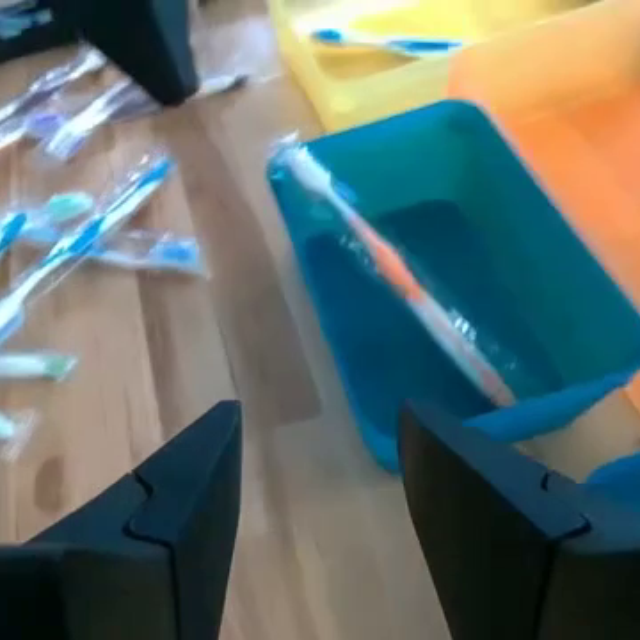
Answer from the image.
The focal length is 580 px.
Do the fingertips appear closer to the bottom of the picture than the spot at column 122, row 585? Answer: No
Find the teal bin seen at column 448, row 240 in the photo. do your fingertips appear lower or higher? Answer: Lower
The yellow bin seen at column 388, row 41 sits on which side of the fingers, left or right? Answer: Right
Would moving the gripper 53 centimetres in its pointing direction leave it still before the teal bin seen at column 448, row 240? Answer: No
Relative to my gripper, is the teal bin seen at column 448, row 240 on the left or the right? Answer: Right
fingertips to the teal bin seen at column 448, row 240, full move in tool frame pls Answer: 9.5 centimetres right; 2.3 centimetres down; 25.0 centimetres forward
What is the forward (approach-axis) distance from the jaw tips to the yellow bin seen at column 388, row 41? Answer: 41.2 centimetres
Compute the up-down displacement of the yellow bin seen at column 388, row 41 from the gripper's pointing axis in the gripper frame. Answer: 10.2 centimetres up
